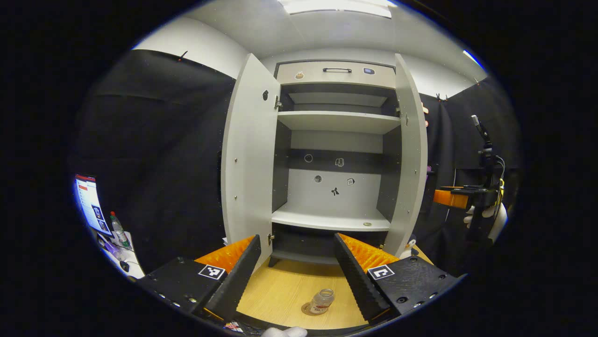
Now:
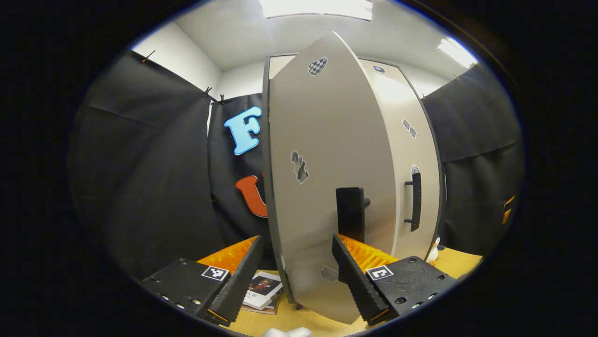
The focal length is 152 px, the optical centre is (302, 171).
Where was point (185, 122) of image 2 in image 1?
[222, 106]
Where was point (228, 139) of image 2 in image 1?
hidden
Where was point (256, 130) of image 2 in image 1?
hidden
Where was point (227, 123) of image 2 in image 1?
hidden
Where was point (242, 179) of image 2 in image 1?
hidden
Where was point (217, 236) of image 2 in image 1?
hidden
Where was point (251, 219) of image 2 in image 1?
hidden
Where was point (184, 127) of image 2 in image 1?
[221, 110]
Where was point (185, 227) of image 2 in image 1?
[212, 184]
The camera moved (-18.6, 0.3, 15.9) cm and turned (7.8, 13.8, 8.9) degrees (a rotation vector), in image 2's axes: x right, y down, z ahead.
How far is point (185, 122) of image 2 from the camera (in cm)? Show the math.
Match in image 1: (222, 106)
Lens distortion: too large to triangulate
Depth ≈ 59.4 cm
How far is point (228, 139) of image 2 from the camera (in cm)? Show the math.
Match in image 1: hidden, so can't triangulate
Depth ≈ 89.5 cm
